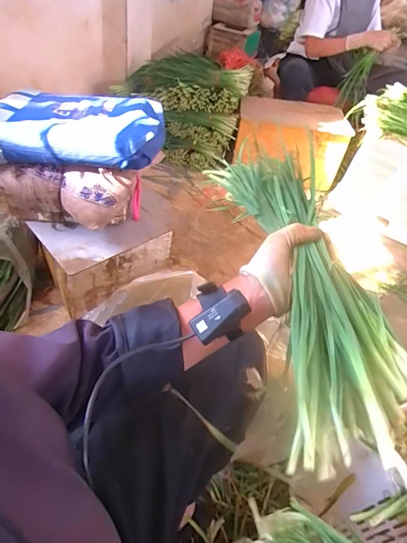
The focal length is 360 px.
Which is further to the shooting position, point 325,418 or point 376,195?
point 376,195

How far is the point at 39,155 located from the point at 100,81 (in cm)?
130.3

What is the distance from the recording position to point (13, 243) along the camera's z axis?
1075 millimetres

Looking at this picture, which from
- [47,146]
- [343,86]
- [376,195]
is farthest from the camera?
[343,86]

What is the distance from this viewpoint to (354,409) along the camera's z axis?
1.346ft

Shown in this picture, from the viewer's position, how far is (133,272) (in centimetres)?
111.5

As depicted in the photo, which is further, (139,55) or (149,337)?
(139,55)

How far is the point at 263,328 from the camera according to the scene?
1.095 m

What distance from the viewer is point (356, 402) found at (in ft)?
1.350

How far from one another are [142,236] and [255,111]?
1.040 m

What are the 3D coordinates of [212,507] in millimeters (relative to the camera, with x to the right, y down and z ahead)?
(15, 494, 823)

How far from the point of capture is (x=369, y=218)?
5.504ft

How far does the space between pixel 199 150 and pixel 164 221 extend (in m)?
0.889

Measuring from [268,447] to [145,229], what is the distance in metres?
0.633

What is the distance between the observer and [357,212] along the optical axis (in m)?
1.699

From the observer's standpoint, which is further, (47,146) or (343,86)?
(343,86)

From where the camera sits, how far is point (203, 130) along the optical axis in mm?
1745

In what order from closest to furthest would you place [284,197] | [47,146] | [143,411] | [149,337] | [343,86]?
[149,337] → [143,411] → [284,197] → [47,146] → [343,86]

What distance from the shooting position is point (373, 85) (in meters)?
2.109

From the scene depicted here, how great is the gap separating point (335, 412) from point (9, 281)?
0.981 meters

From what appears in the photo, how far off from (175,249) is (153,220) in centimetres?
34.9

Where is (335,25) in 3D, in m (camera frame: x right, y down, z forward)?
(0.719, -1.355, 1.944)

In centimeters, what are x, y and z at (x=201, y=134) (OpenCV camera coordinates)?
(-1.5, -68.5, 175.4)
